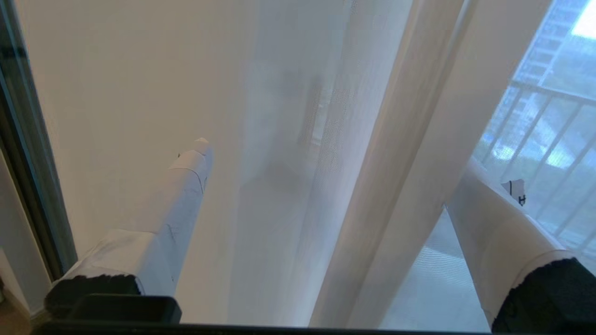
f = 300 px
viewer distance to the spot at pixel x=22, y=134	78.9 centimeters
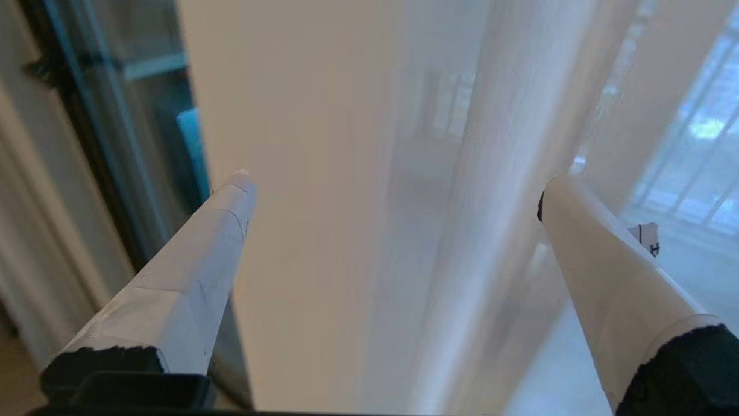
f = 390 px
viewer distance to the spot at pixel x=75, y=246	104.7 centimeters
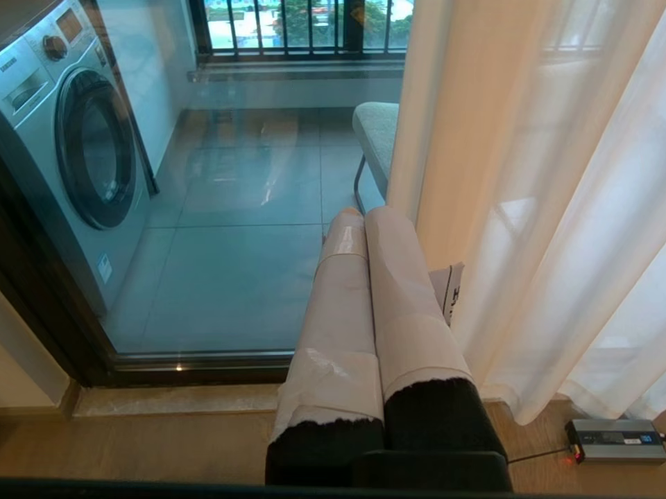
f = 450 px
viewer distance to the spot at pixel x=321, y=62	68.4 centimeters
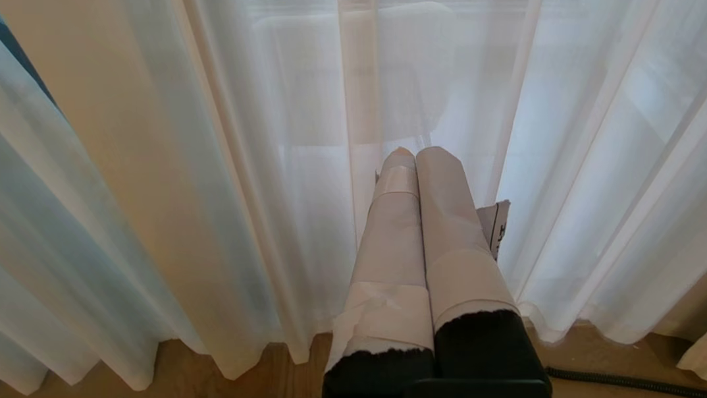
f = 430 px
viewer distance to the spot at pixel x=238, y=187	72.6 centimeters
